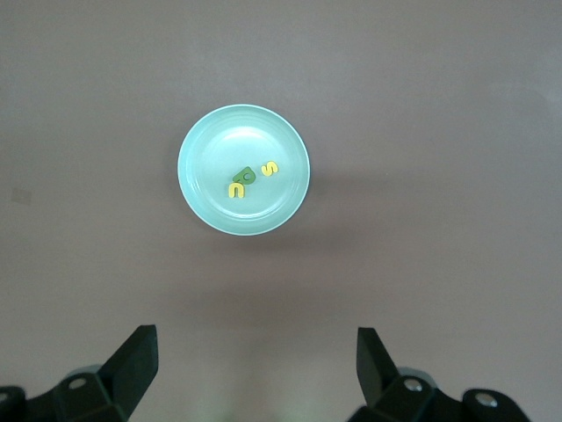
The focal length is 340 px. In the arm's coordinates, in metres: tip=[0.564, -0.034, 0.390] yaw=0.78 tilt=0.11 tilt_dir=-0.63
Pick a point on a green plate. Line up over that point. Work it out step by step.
Green plate: at (203, 141)
Going straight down, the gripper lands at: (269, 195)
Offset right in the image ≈ -0.098 m
Offset up in the image ≈ 0.087 m
Image right, in the arm's axes = (cos(yaw), sin(yaw)) = (cos(0.78), sin(0.78)) = (0.711, 0.703)
Image up, in the arm's axes = (-sin(yaw), cos(yaw)) = (-0.703, 0.711)
Move = offset right × image right + offset up × image up = -0.098 × (0.711, 0.703) + 0.087 × (-0.703, 0.711) = (-0.131, -0.007) m
Target = tip + move = (0.564, -0.034) + (-0.131, -0.007) = (0.433, -0.041) m
Length of the move = √((-0.131)² + (-0.007)²) = 0.131 m
Lined up already (within 0.02 m)? 0.131 ≥ 0.02, so no
